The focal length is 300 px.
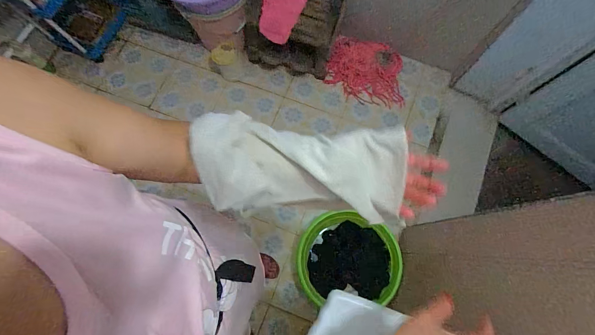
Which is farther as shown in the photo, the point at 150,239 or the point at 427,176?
the point at 427,176

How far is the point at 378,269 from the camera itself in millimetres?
1179

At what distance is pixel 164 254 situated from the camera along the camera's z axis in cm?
28.4

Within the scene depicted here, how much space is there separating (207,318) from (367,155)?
10.70 inches

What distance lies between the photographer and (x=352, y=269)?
1.207m

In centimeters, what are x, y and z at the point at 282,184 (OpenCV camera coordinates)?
(-2.0, 2.1, 38.4)

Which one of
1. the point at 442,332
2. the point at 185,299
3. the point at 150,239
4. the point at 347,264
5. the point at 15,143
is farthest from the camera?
the point at 347,264

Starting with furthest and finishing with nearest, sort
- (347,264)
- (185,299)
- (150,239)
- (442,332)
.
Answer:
(347,264) → (442,332) → (185,299) → (150,239)

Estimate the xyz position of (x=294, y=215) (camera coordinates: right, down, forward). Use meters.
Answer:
(-0.011, 0.213, 1.317)

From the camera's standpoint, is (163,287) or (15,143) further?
(163,287)

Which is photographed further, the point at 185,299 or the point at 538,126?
the point at 538,126

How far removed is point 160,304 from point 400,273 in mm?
1052

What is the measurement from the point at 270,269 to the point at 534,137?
125.9cm

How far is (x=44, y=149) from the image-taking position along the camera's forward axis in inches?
7.89

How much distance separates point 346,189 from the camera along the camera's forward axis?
1.161 feet

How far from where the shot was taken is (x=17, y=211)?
0.175m

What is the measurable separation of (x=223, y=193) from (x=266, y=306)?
3.324ft

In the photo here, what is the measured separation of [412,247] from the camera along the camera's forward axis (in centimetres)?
115.5

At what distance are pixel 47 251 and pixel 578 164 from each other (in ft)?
5.381

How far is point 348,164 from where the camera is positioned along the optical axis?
35.3cm

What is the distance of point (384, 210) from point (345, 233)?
92.9cm

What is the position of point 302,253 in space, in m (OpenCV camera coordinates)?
(0.020, 0.368, 1.278)

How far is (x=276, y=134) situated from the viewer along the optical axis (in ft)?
1.279
